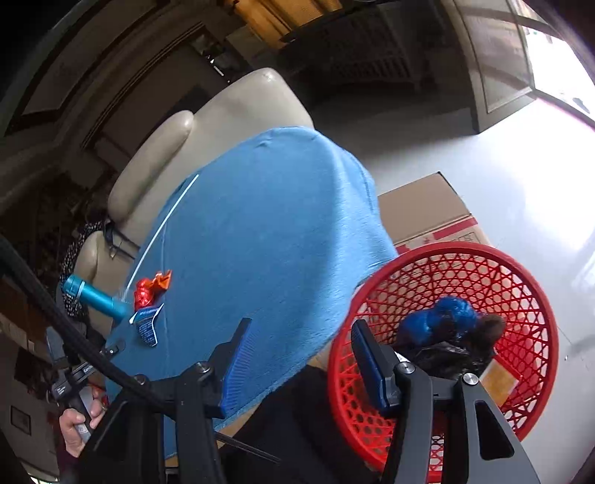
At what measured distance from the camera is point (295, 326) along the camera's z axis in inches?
8.00

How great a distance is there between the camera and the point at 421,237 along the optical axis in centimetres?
36.8

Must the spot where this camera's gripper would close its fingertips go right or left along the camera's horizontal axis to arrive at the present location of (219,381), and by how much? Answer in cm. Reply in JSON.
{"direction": "left", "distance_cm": 3.3}

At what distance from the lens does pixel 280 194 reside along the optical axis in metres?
0.331

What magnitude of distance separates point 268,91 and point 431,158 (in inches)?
33.72

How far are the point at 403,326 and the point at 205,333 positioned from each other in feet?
0.835

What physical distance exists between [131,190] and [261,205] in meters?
0.691

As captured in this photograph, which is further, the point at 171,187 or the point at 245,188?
the point at 171,187

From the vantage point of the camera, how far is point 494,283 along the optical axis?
18.6 centimetres

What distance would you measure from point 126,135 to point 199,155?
431.6cm

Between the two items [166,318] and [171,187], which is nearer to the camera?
[166,318]

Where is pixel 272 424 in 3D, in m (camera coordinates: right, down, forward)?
(-0.030, 0.167, 0.191)

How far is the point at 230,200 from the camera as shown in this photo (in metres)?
0.427

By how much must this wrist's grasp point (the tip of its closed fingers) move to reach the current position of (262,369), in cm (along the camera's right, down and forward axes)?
(-3.8, 6.4, 6.9)

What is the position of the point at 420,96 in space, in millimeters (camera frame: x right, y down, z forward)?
(922, -1289, 1251)

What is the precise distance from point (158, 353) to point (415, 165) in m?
1.264

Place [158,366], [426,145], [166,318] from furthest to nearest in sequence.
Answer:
1. [426,145]
2. [166,318]
3. [158,366]

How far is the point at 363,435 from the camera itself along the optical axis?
166 mm

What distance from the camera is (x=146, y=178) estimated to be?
2.190 ft

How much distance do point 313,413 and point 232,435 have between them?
0.095 meters

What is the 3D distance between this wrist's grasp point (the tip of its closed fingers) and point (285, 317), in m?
0.089

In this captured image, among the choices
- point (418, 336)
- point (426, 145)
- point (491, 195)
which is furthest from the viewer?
point (426, 145)

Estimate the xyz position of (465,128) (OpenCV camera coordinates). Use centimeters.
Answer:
(95.9, -78.1, 90.3)

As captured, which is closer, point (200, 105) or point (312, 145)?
point (312, 145)

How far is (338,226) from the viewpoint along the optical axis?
0.239 metres

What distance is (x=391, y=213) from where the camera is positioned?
0.416 metres

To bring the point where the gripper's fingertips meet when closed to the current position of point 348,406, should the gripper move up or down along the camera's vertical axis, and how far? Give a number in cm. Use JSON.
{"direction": "down", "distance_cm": 10.7}
